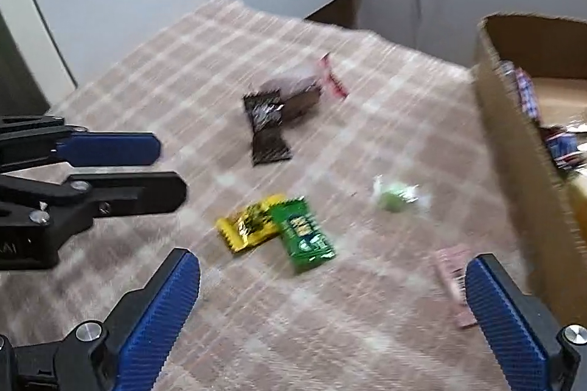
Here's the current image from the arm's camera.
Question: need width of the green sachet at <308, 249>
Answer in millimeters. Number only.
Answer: 23

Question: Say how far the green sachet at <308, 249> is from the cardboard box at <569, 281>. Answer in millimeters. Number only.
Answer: 141

